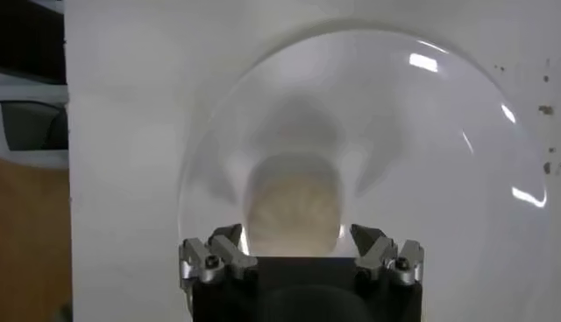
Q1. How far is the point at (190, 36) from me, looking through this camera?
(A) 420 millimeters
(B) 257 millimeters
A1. B

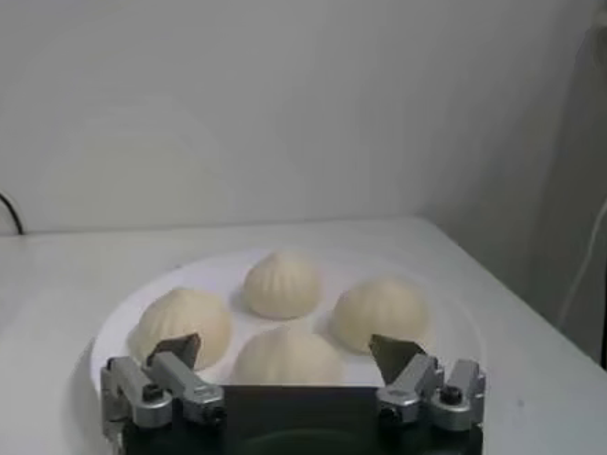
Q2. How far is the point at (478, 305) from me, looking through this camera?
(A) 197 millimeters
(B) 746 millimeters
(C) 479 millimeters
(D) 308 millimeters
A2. C

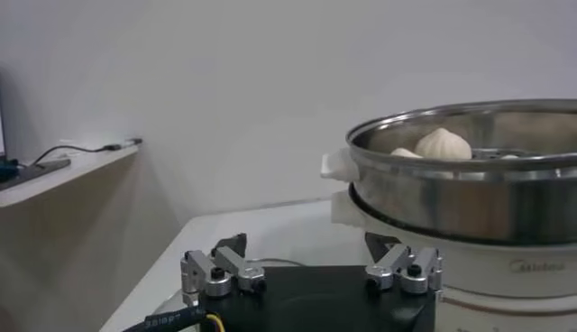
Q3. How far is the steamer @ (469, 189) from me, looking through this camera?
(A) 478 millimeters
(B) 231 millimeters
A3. B

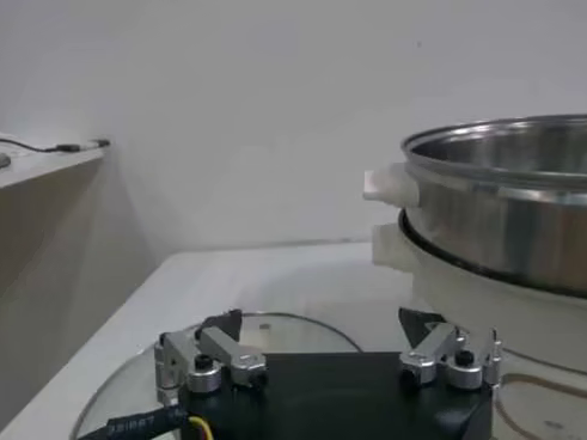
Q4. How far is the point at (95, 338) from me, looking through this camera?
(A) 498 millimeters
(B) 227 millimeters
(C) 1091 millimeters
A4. A

